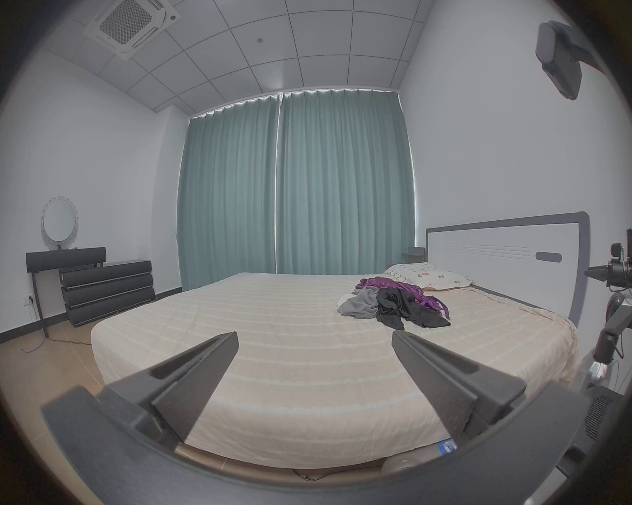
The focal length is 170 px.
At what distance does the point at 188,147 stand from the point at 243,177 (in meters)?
1.30

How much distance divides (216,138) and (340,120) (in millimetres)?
1801

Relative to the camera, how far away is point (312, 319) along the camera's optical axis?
2.251 feet

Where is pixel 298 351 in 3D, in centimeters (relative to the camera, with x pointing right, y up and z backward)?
(-5.3, -30.0, -46.8)

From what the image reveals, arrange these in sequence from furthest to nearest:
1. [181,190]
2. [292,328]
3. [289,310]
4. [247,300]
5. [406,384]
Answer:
1. [181,190]
2. [247,300]
3. [289,310]
4. [292,328]
5. [406,384]

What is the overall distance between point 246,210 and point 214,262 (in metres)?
0.85

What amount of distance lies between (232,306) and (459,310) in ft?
3.65

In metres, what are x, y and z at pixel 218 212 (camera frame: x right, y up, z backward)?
(-1.308, 0.539, -2.077)

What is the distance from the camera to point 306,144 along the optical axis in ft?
6.28

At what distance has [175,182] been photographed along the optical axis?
2026 mm

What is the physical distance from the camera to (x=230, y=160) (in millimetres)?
2015

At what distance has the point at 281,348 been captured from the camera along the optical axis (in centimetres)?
48.5

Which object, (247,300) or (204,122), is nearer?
(247,300)

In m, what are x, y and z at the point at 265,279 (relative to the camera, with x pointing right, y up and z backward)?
(-0.438, -0.238, -1.438)

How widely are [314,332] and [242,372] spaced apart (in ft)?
0.95

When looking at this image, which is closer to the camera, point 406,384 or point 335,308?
point 406,384

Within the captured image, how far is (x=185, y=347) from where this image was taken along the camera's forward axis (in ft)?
1.37

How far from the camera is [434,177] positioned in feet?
4.50

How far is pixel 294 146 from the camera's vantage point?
6.316ft

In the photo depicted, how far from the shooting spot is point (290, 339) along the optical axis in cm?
53.4

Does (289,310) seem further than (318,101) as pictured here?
No

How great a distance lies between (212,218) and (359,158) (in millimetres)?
2071

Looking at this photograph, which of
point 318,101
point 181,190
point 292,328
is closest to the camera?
point 292,328
